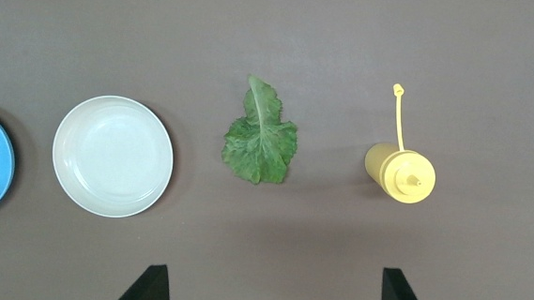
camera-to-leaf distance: 58.5 cm.
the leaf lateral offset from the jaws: Left by 5.4 cm.
